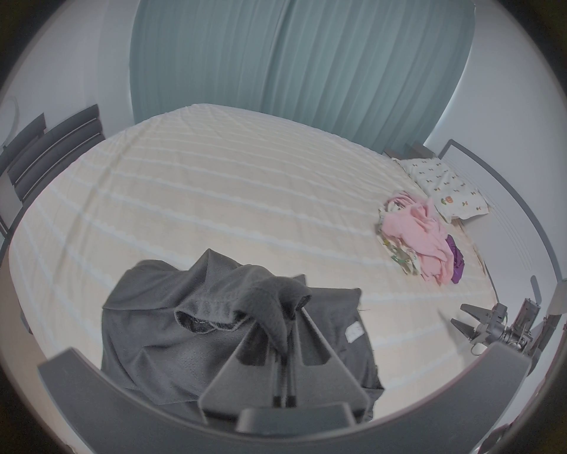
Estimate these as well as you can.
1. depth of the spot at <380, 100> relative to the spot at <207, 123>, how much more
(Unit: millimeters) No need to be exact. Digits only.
369
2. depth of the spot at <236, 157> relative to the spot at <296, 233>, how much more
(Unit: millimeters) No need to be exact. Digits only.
133
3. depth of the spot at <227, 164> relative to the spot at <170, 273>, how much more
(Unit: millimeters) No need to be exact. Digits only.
223
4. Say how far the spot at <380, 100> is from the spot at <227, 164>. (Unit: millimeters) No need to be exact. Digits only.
1477
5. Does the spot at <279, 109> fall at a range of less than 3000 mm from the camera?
Yes
